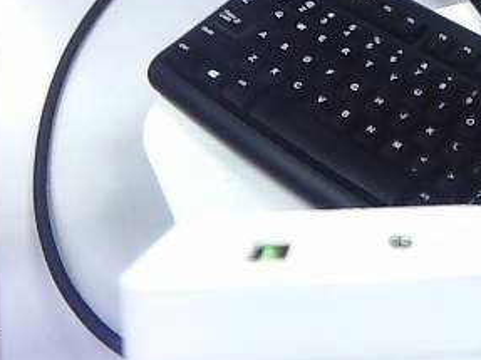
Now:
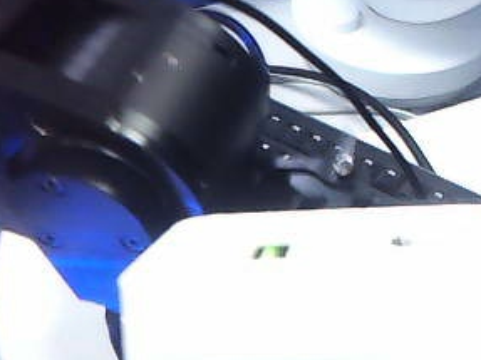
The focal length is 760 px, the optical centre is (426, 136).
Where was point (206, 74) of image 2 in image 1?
moved
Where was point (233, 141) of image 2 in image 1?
moved
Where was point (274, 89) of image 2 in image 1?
out of view
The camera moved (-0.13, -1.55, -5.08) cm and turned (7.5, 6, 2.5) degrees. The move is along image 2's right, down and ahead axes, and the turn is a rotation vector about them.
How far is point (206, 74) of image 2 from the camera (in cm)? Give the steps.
In image 1: it moved, so can't triangulate
Depth by eye ≈ 20.2 cm
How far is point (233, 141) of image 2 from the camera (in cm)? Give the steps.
In image 1: it moved, so can't triangulate
Depth by eye ≈ 21.0 cm
